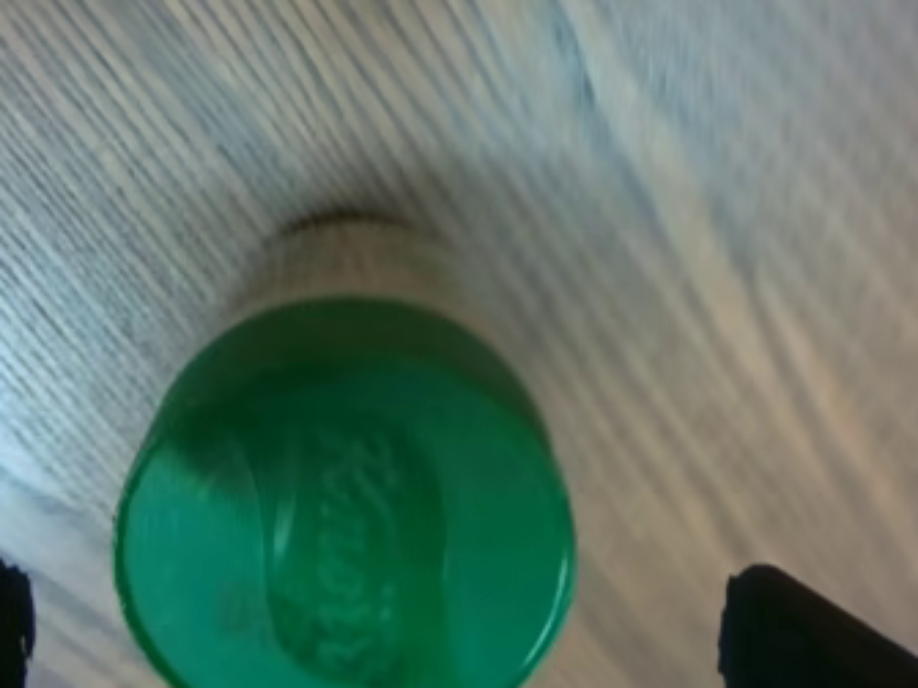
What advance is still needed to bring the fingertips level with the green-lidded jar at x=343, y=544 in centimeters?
2.2 centimeters
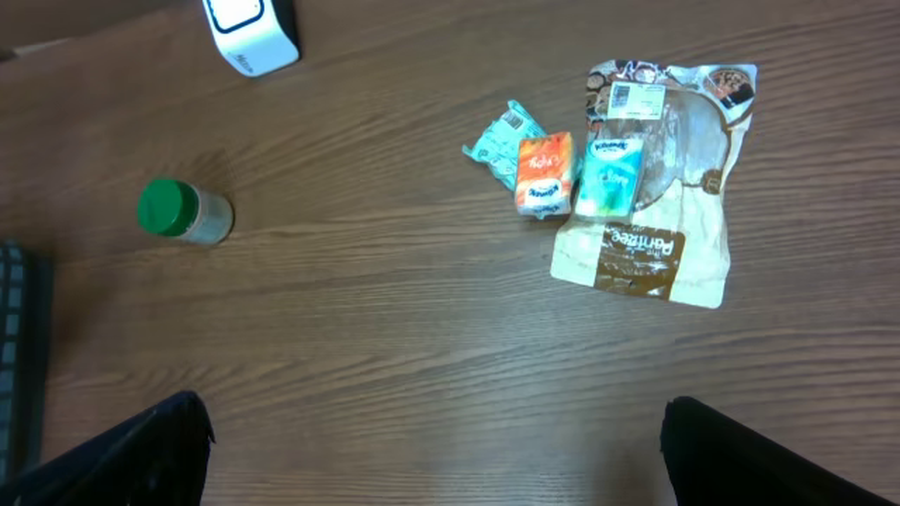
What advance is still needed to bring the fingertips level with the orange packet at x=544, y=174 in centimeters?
33.0 centimeters
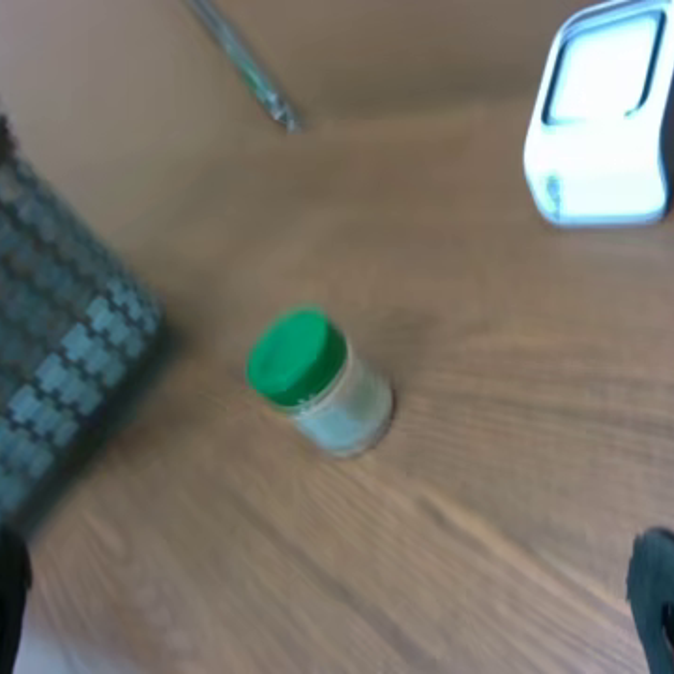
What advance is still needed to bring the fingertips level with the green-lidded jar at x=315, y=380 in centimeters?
24.9 centimeters
